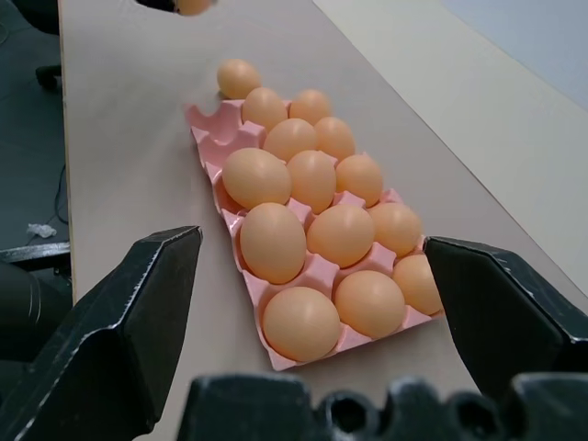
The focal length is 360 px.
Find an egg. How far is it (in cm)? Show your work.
Location: (300, 326)
Opposite edges: (274, 297), (328, 352)
Span in pixels = sqrt((328 - 274)^2 + (352 - 297)^2) = 77 px
Physical span ≈ 4.1 cm
Depth = focal length * physical span / span in pixels = 360 * 4.1 / 77 = 19.2 cm
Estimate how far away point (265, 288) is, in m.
0.207
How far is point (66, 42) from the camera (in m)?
0.384
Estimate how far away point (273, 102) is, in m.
0.318
